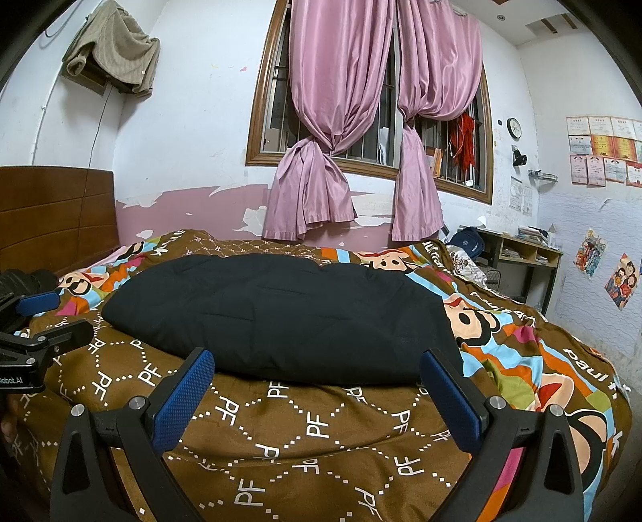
**Question:** the camera and the point at <270, 306> more than 70cm apart?
**Answer:** No.

**Question:** Need depth of the point at <335, 218> from the camera. [cm] A rough figure will do. Leave out the unit.
**Answer:** 130

**Question:** Distance from the point at <507, 149> to the point at <148, 355>, in cm? A rough figure will do. Leave out the unit.
**Answer:** 245

**Question:** How far from the camera would you say the point at <261, 437> is, in cm? A rough figure will do. Leave out the unit.
**Answer:** 22

**Question:** Depth of the point at <148, 355> from the viewer, in cm? A rough figure will do. Leave out the unit.
**Answer:** 26

**Question:** I need to know which of the point at <313, 458> and the point at <415, 268> is farther from the camera.
**Answer:** point at <415, 268>

**Question:** Along the viewing direction, how far away is the point at <507, 149>, in cm? A rough figure will do. Leave out the unit.
**Answer:** 138

